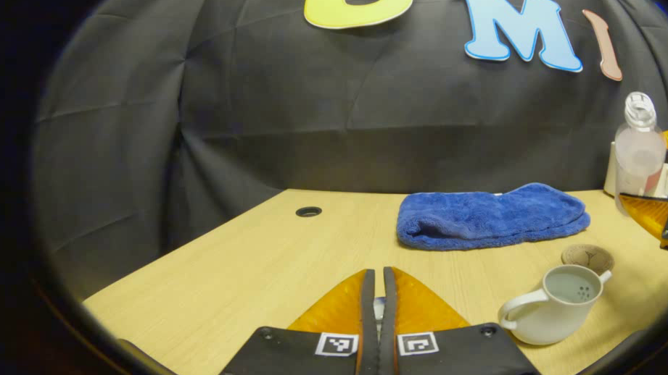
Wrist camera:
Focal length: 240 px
1. Between the surface at (x=243, y=157) and the surface at (x=352, y=37), which is nearer the lens?
The surface at (x=352, y=37) is nearer.
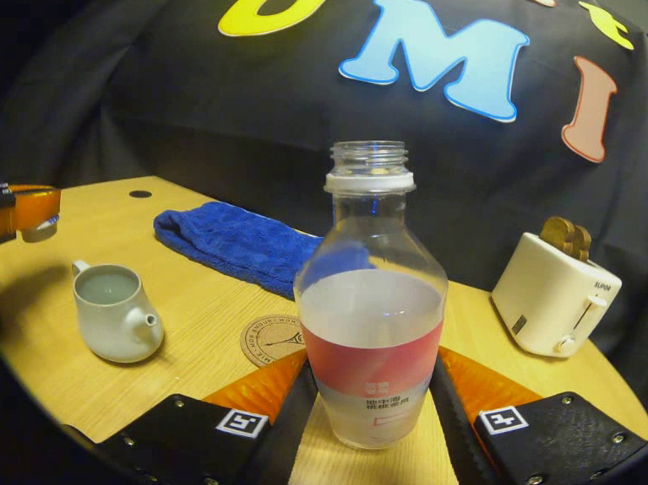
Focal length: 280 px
2. Between the surface at (x=355, y=285) and the surface at (x=461, y=163), which is nearer the lens?
The surface at (x=355, y=285) is nearer.
